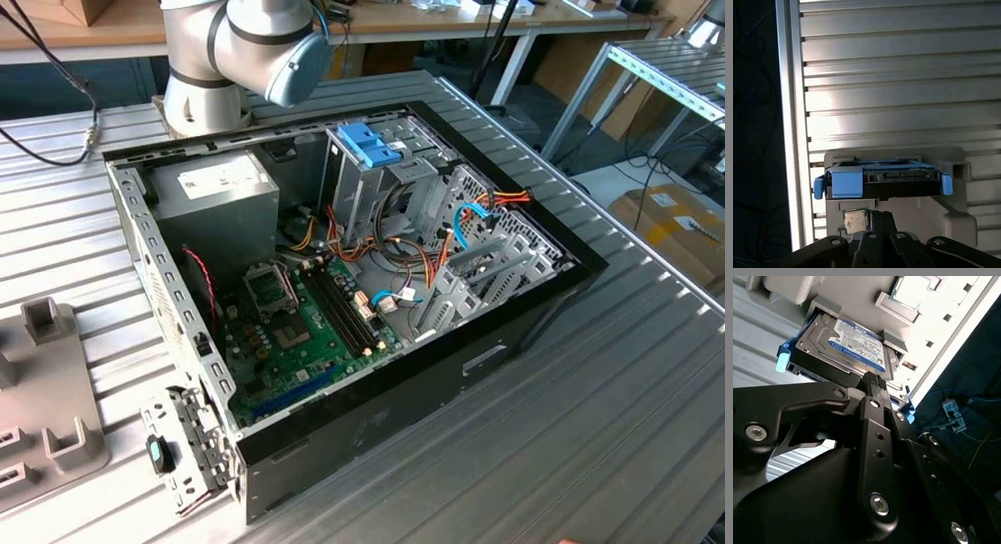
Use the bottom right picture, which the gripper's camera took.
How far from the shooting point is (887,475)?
0.256ft

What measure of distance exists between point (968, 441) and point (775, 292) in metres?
1.507

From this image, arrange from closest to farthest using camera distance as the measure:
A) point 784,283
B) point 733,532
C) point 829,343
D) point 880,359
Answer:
1. point 733,532
2. point 784,283
3. point 829,343
4. point 880,359

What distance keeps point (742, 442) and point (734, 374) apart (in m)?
0.340

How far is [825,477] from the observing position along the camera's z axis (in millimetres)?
74

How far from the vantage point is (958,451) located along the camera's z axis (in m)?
1.533

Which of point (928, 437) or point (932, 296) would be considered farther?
point (932, 296)

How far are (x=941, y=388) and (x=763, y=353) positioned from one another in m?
1.101

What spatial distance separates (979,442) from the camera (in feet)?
4.864

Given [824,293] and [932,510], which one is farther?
[824,293]

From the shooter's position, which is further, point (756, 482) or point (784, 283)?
point (784, 283)

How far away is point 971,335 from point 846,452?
1.215 metres

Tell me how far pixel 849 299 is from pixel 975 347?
40.99 inches

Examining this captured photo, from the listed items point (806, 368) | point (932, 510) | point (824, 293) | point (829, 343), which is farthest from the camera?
point (824, 293)

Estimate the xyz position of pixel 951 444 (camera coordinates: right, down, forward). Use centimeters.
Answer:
(52.4, 21.4, 150.0)

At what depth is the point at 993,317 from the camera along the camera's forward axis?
3.564ft

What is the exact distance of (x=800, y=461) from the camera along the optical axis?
1.490 ft

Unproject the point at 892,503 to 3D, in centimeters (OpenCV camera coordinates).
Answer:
(0.7, 2.6, 6.9)

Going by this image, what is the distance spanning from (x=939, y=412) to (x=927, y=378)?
1.068 m

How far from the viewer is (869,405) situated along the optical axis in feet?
0.394

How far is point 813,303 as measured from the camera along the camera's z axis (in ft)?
0.848

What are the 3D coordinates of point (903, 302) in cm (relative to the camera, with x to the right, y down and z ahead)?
(4.4, -12.8, 28.3)

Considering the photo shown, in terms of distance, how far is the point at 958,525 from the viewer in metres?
0.071
